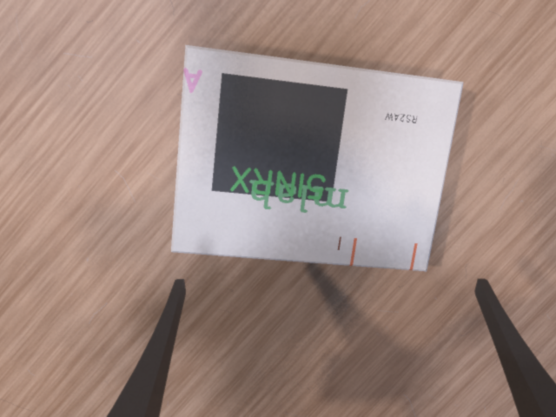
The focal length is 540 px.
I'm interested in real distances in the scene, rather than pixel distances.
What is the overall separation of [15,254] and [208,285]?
0.240 ft

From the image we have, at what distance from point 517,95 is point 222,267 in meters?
0.134

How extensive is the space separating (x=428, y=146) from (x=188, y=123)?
0.083 meters

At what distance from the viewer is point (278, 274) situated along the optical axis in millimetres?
221

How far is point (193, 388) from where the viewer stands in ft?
0.759

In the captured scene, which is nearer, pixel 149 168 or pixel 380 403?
pixel 149 168

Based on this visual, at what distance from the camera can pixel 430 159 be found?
19.1 centimetres

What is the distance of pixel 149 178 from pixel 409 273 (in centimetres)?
11.2

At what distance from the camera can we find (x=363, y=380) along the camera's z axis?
9.35 inches

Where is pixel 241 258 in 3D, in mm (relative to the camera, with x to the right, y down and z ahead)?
(-15, 20, 218)

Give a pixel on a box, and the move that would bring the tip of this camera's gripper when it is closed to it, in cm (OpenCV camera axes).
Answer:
[310,161], offset (-0.3, -3.6, 4.5)

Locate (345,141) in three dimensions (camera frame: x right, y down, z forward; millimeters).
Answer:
(23, -23, 187)

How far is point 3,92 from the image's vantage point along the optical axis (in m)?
0.195

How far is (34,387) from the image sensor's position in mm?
225

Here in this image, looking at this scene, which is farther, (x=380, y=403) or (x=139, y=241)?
(x=380, y=403)

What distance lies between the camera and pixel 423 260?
20.1cm

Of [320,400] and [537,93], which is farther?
[320,400]

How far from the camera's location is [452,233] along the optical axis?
8.76 inches
